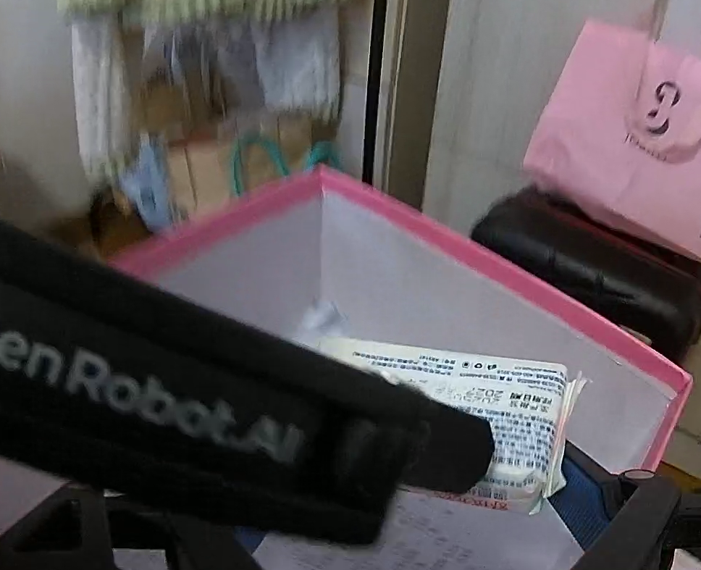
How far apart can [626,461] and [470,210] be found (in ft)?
2.729

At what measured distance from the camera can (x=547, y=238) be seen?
704mm

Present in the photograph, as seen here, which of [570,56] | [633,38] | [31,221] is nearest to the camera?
[633,38]

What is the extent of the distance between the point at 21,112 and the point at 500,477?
155.3 centimetres

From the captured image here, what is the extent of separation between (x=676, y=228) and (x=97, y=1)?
0.917m

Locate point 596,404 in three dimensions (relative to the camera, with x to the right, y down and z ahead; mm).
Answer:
(103, 50, 207)

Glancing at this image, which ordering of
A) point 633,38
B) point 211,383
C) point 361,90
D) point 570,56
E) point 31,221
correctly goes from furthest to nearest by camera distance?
point 31,221, point 361,90, point 570,56, point 633,38, point 211,383

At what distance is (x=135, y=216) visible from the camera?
1.574 m

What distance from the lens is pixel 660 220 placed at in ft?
2.010

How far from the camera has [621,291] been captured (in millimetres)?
638

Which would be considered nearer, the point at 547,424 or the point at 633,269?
the point at 547,424

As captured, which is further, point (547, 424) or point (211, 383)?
point (547, 424)

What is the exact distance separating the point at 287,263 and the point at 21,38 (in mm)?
1357

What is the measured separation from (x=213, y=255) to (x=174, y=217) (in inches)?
40.76

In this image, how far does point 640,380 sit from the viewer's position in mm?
186

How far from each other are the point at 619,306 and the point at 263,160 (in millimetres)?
755

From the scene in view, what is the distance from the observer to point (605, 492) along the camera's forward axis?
0.099 m

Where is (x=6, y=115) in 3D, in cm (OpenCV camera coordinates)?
(-94.2, -47.0, 119.8)

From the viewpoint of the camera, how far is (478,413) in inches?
5.21

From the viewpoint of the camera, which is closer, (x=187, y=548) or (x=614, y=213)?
(x=187, y=548)

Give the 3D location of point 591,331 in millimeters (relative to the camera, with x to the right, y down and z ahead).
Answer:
(95, 18, 198)

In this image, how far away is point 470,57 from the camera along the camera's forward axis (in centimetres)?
84.3

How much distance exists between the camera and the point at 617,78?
0.631m
